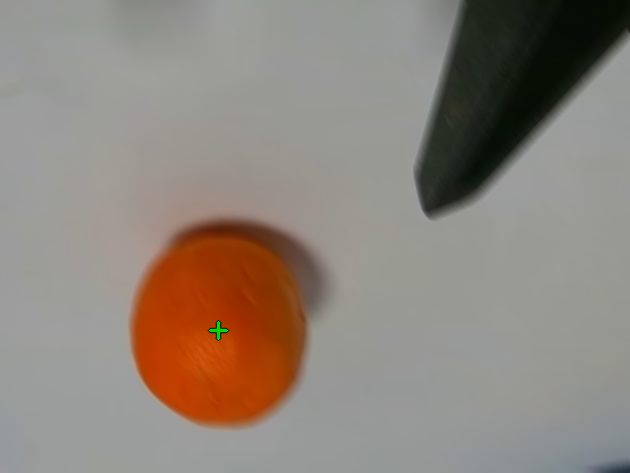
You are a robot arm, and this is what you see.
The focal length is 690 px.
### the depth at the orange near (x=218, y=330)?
Its depth is about 10.1 in.

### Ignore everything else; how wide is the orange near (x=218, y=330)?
It measures about 2.8 in.

